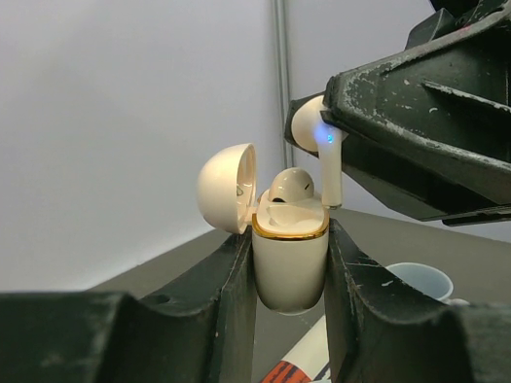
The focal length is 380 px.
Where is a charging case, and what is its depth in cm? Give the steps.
Pixel: (290, 231)
Opposite edges: (223, 150), (321, 293)
Apparent span = √((321 − 223)² + (293 − 150)²) = 173 px
True span ≈ 5.7 cm
Depth = focal length × true span / apparent span = 380 × 5.7 / 173 = 12.5 cm
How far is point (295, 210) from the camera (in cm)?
12.5
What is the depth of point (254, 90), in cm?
95.7
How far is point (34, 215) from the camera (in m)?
0.60
